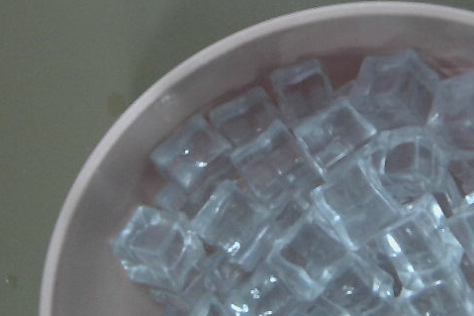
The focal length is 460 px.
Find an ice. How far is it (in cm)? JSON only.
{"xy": [157, 249], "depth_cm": 17.3}
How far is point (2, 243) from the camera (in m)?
0.241
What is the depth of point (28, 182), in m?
0.237
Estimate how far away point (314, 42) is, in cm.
14.5
